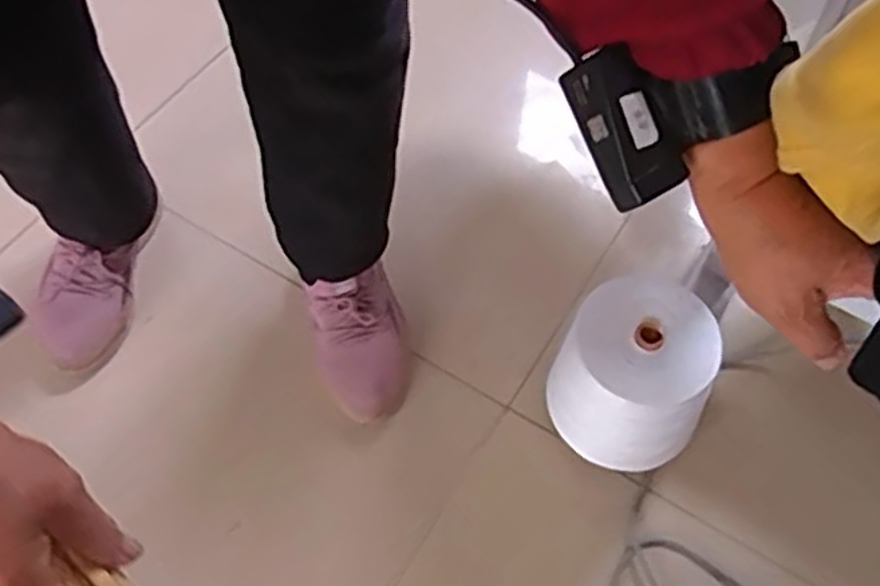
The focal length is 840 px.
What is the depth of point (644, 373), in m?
0.78
